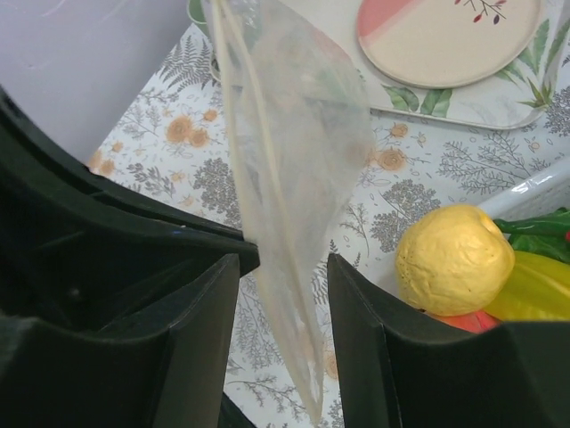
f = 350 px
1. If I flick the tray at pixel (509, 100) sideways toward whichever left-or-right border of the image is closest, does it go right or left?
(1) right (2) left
(1) right
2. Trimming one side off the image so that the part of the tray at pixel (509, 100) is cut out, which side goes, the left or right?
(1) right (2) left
(1) right
